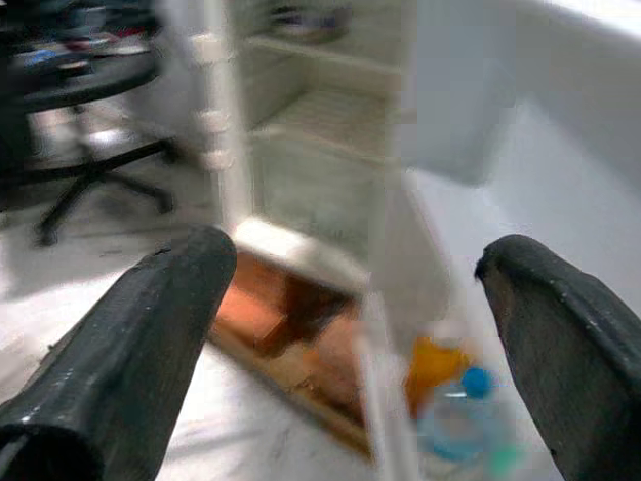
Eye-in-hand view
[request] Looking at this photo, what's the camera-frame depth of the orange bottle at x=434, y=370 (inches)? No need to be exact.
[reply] 18 in or so.
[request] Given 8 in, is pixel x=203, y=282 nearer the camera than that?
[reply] yes
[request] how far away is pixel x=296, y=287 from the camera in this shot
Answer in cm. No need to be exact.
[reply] Roughly 97 cm from the viewpoint.
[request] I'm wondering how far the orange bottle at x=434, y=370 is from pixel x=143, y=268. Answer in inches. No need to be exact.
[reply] Close to 17 in.
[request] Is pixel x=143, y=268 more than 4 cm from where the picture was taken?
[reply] yes
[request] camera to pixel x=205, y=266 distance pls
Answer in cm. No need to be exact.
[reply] Approximately 9 cm.
